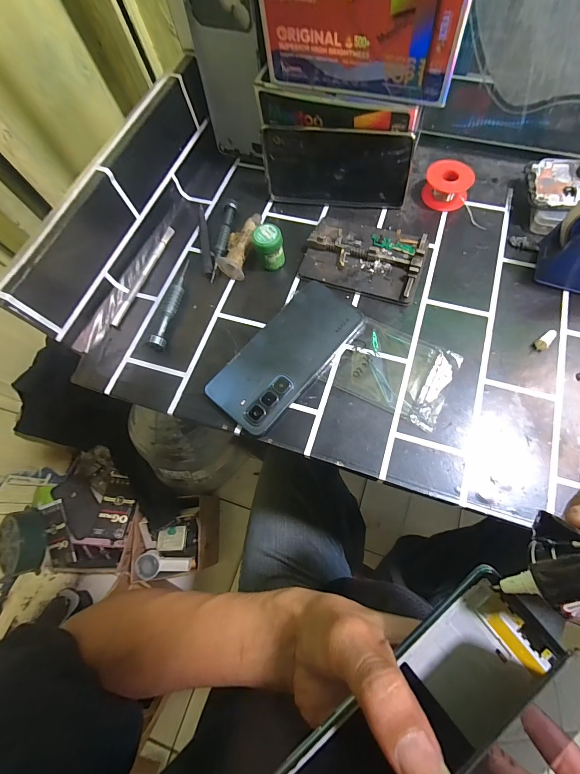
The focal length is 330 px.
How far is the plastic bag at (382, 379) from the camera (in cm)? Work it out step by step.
Edge pixels: (342, 354), (445, 397)
Actual size across the line of sight ≈ 11.0 cm
Size in pixels = √((445 - 342)² + (397 - 354)²) = 112 px
Distance from the camera = focal length · actual size / size in pixels = 330 · 11.0 / 112 = 32.4 cm
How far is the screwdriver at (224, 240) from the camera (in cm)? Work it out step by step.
Edge pixels: (233, 200), (212, 281)
Actual size across the line of sight ≈ 9.8 cm
Size in pixels = √((233 - 212)² + (281 - 200)²) = 84 px
Distance from the camera = focal length · actual size / size in pixels = 330 · 9.8 / 84 = 38.5 cm
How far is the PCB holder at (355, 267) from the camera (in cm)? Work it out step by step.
Edge pixels: (306, 241), (422, 271)
Actual size across the line of sight ≈ 13.3 cm
Size in pixels = √((422 - 306)² + (271 - 241)²) = 120 px
Distance from the camera = focal length · actual size / size in pixels = 330 · 13.3 / 120 = 36.6 cm
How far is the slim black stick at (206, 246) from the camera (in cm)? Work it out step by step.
Edge pixels: (199, 205), (209, 278)
Actual size across the line of sight ≈ 8.8 cm
Size in pixels = √((209 - 199)² + (278 - 205)²) = 74 px
Distance from the camera = focal length · actual size / size in pixels = 330 · 8.8 / 74 = 39.2 cm
